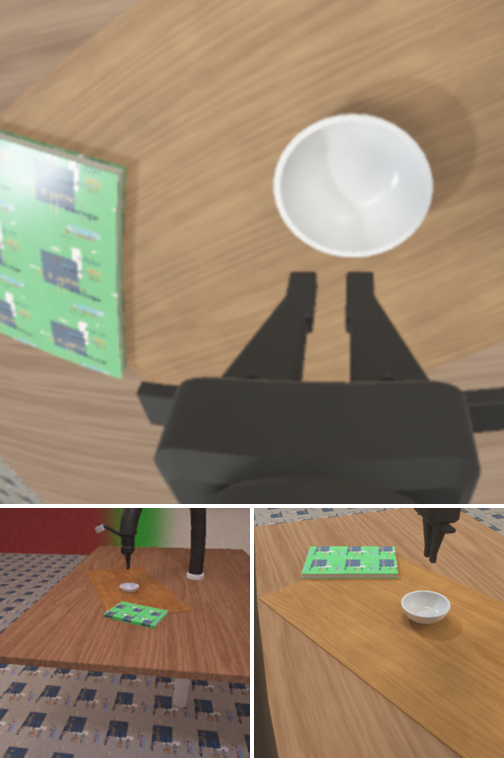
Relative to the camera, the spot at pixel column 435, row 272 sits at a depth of 11.8 inches.
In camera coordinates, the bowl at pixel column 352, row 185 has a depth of 10.7 inches.
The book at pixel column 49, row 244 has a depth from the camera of 13.2 inches.
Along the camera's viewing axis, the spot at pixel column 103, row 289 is 13.7 inches out.
